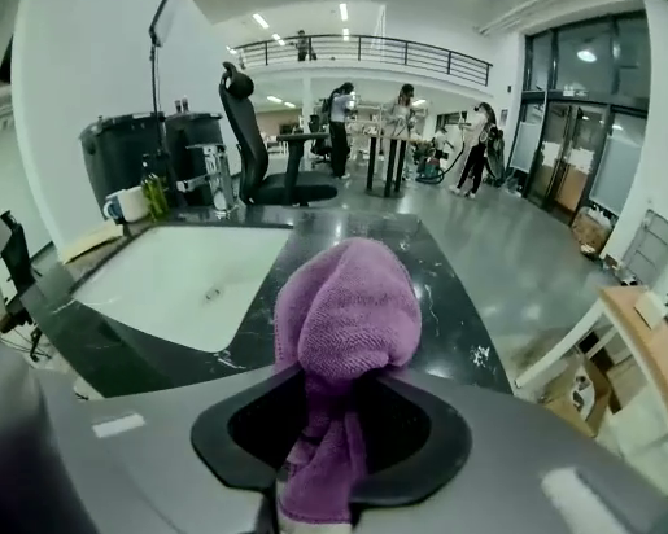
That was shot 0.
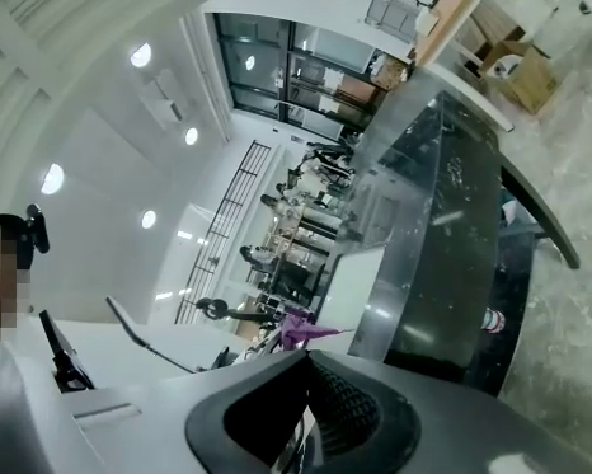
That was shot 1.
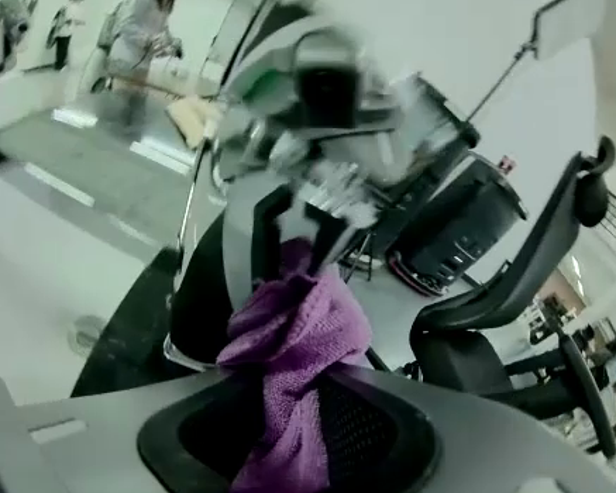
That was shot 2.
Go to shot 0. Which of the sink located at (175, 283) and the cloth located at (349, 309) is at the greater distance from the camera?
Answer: The farther one is the sink.
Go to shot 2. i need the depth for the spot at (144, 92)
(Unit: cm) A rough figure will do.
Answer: 39 centimeters, roughly.
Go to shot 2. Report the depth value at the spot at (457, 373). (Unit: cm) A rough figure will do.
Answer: About 41 centimeters from the camera.
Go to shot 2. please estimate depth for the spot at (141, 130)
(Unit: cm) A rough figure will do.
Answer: About 28 centimeters from the camera.
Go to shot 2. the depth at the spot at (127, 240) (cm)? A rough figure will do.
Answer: Around 17 centimeters.
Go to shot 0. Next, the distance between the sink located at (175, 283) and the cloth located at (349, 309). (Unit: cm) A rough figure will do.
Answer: Approximately 30 centimeters.
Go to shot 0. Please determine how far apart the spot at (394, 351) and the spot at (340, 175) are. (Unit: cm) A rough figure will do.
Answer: ~338 centimeters
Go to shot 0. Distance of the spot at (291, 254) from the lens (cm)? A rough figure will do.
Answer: Its depth is about 32 centimeters.
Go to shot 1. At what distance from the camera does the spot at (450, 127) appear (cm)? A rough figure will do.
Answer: That's 23 centimeters.
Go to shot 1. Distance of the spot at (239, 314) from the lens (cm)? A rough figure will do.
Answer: 110 centimeters or so.
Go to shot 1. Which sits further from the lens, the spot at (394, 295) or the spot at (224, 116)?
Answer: The spot at (224, 116) is further.
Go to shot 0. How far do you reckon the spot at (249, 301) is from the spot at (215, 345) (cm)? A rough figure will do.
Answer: Close to 7 centimeters.
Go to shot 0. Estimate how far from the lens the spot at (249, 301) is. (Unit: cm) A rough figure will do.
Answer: Around 23 centimeters.
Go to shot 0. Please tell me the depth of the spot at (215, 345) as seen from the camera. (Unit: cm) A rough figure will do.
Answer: Around 17 centimeters.
